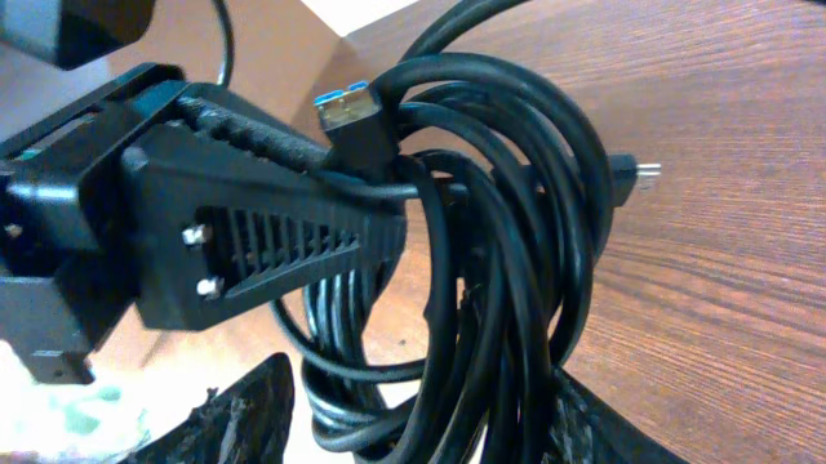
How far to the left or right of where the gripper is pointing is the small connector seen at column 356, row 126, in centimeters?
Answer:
1.3 centimeters to the left.
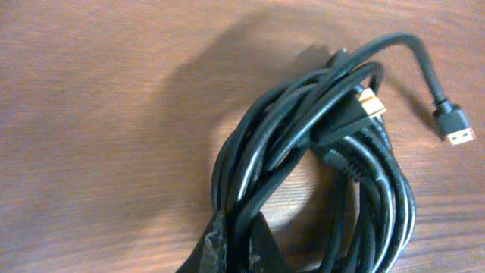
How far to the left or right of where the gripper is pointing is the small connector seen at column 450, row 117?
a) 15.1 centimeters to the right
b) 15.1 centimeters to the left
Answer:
a
